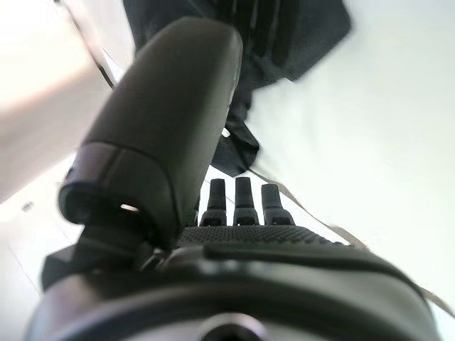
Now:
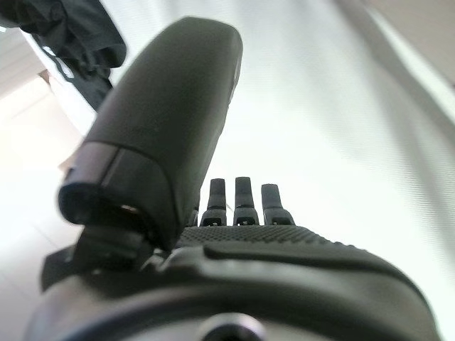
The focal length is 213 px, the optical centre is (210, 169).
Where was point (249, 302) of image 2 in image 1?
on the gripper
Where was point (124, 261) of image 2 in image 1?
on the gripper
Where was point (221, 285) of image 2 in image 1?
on the gripper
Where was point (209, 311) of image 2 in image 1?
on the gripper
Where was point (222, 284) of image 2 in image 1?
on the gripper
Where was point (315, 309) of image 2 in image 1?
on the gripper
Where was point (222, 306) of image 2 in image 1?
on the gripper
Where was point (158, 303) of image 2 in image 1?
on the gripper
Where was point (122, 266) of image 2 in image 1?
on the gripper
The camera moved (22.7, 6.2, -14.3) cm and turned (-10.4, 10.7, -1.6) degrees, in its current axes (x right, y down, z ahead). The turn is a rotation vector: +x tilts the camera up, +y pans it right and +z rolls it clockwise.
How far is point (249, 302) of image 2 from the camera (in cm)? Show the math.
Same point in image 1: it moves with the camera, so can't triangulate
Depth by eye ≈ 4.7 cm
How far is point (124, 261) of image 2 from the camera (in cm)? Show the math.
Same point in image 1: it moves with the camera, so can't triangulate
Depth by eye ≈ 5.2 cm
